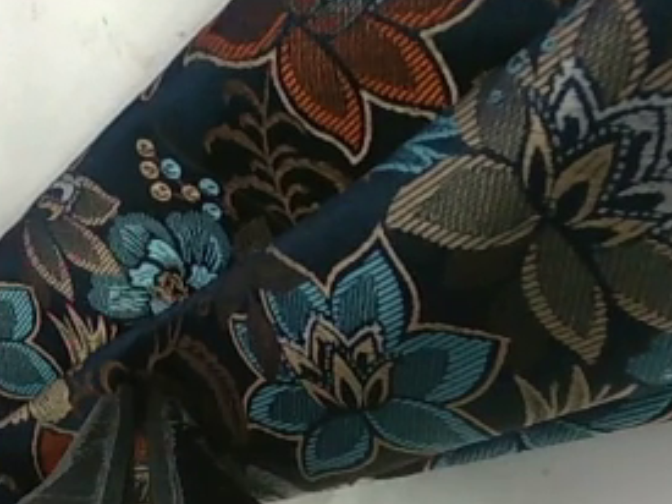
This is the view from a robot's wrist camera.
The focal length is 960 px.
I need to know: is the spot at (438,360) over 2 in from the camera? Yes
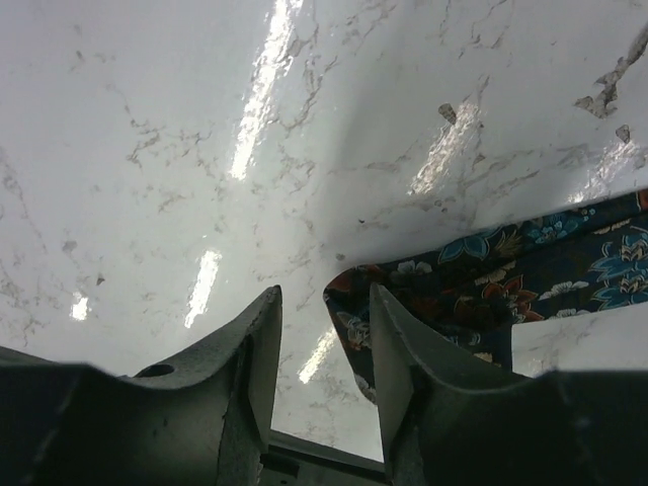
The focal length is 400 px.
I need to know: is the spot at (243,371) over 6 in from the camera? No
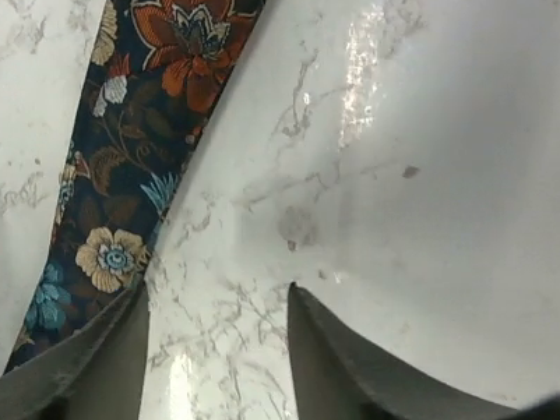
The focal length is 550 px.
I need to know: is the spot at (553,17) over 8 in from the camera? No
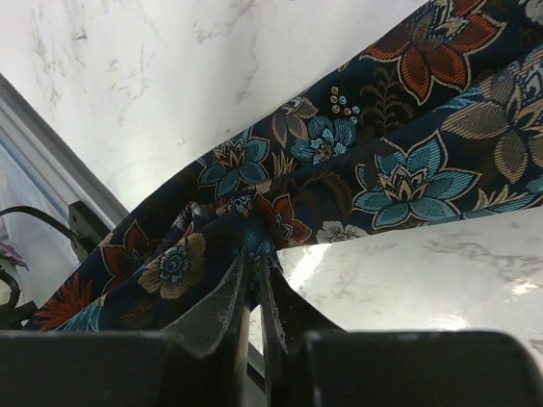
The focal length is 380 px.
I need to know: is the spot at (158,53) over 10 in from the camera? No
